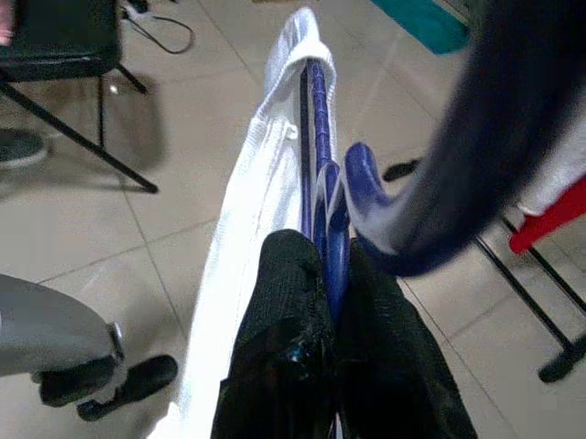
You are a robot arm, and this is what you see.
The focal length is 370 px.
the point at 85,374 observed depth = 445 millimetres.
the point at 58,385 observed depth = 423 millimetres.
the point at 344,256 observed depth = 77 millimetres.
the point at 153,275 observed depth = 844 millimetres.
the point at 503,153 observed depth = 61 millimetres.
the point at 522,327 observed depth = 922 millimetres.
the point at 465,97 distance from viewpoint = 63 millimetres.
